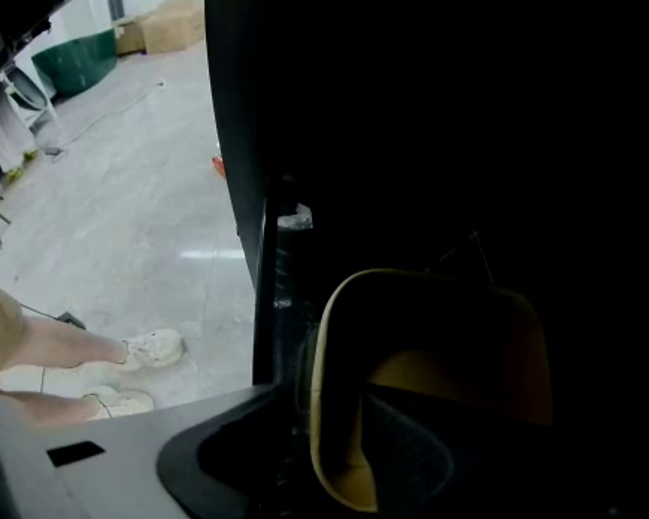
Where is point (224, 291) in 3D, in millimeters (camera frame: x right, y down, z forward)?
(-406, 128, 867)

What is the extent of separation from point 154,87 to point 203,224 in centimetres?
200.4

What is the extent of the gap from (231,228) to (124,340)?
659 mm

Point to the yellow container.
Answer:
(442,330)

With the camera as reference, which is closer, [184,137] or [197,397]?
[197,397]

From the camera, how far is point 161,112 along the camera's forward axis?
139.9 centimetres

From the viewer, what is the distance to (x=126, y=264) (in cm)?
85.0

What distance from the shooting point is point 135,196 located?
3.339 ft

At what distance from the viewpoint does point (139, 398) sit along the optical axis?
2.094 ft

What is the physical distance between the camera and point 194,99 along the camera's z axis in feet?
4.946

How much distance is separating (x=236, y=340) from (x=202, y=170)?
0.945 meters

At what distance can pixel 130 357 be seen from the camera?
68.3 cm

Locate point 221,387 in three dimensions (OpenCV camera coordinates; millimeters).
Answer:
(-378, 462, 713)

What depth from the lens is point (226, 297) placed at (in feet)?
2.815

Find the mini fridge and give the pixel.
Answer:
[240,115]

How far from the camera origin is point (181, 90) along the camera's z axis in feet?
5.199

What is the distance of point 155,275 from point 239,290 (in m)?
0.396
